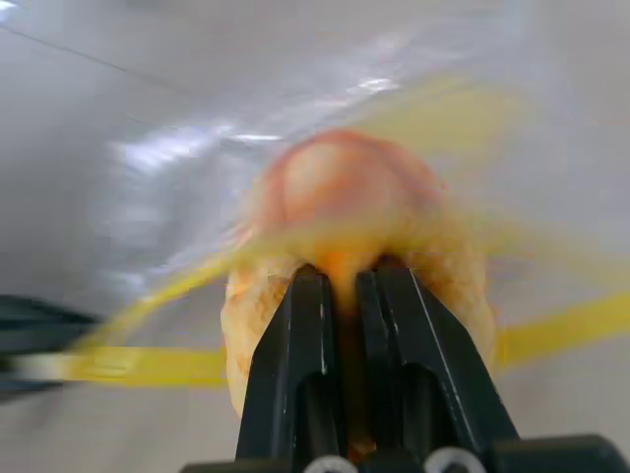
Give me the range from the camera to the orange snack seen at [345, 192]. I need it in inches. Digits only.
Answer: 3.7
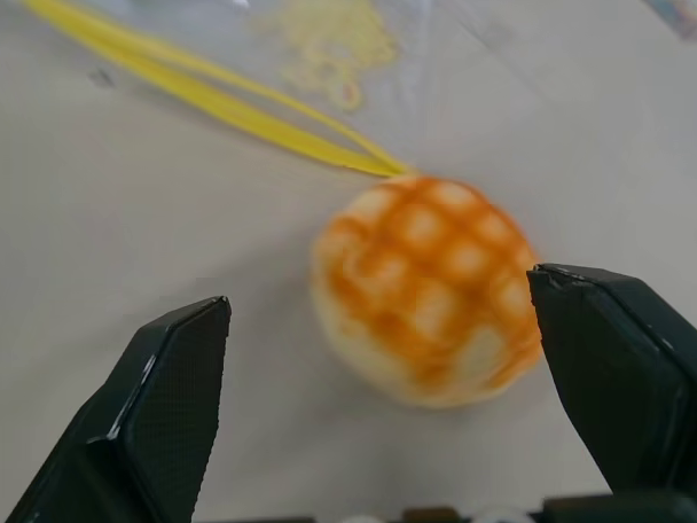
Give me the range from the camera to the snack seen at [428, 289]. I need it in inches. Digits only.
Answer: 5.6
